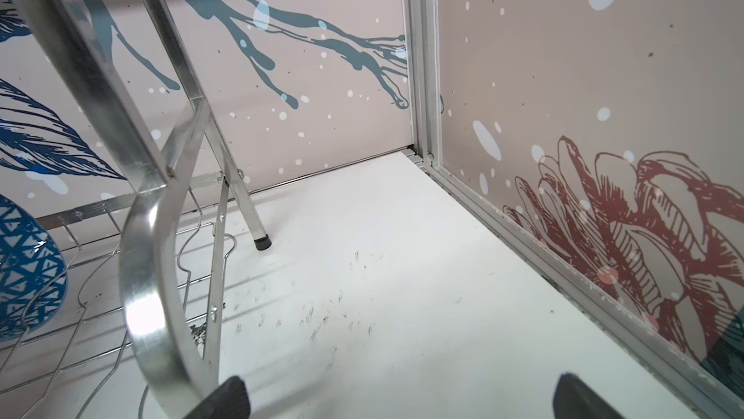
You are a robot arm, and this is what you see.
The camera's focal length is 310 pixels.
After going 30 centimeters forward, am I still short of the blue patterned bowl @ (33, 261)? Nope
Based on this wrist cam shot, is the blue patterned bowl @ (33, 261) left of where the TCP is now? Yep
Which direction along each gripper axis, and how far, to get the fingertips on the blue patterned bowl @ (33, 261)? 29.2 centimeters left, 5.6 centimeters down, 14.5 centimeters forward
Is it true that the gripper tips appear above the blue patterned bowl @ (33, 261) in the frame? Nope
